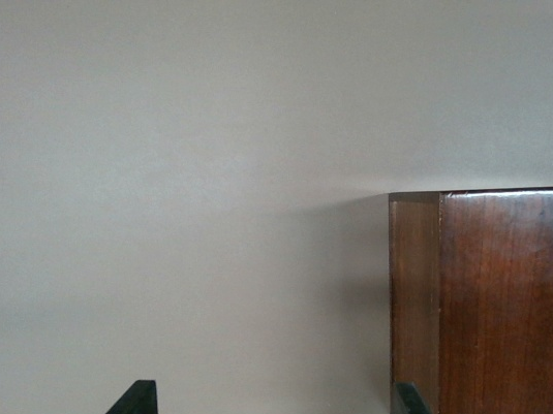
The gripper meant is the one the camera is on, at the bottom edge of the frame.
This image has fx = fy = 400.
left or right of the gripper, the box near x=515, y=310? Right.
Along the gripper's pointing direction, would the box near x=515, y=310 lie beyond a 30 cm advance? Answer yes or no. No.
